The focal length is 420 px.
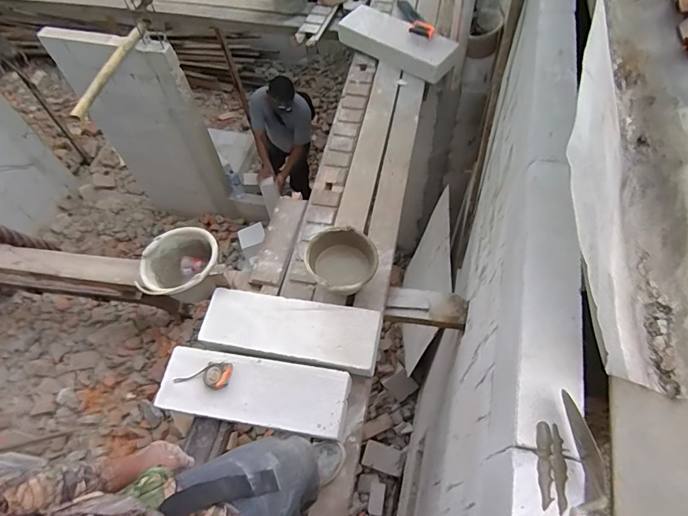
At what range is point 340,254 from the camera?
5.170ft

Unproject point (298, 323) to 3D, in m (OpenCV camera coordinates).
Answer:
(-0.156, 0.224, 1.436)

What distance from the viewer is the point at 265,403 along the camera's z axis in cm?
132.7

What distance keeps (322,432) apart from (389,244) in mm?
756

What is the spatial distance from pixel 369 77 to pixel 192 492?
6.877ft

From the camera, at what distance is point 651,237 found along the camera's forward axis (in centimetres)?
95.1

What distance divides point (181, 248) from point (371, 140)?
3.209 feet

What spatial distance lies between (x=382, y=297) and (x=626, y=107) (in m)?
0.954

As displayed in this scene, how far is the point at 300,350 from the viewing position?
139.1 cm

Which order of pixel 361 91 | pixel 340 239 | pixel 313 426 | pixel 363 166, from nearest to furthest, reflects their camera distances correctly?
pixel 313 426 < pixel 340 239 < pixel 363 166 < pixel 361 91

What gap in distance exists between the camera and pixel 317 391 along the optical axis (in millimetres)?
1317

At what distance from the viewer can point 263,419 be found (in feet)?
4.303

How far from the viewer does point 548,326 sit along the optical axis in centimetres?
73.7

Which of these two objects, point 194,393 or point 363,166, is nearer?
point 194,393

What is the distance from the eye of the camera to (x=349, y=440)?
1.339 metres

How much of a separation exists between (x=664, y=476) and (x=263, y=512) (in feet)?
1.857

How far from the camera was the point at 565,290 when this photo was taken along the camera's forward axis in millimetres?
763

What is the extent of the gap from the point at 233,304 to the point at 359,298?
1.489 ft

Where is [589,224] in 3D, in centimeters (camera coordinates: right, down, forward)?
(39.4, -5.3, 67.5)

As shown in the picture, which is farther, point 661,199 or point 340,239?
point 340,239

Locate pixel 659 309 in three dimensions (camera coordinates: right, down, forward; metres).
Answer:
(0.641, 0.105, 0.852)

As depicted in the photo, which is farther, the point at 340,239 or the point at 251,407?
the point at 340,239

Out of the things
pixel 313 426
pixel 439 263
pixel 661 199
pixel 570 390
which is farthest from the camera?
pixel 439 263
